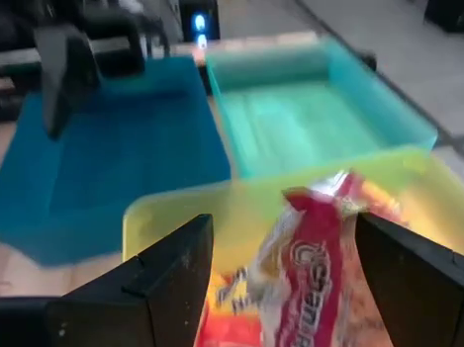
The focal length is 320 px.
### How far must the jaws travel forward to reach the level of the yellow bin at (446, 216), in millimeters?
142 mm

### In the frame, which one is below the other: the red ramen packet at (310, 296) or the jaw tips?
the red ramen packet at (310, 296)

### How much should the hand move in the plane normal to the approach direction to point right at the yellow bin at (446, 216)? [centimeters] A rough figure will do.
14 cm right and 7 cm down

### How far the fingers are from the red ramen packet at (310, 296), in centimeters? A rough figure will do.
3 cm

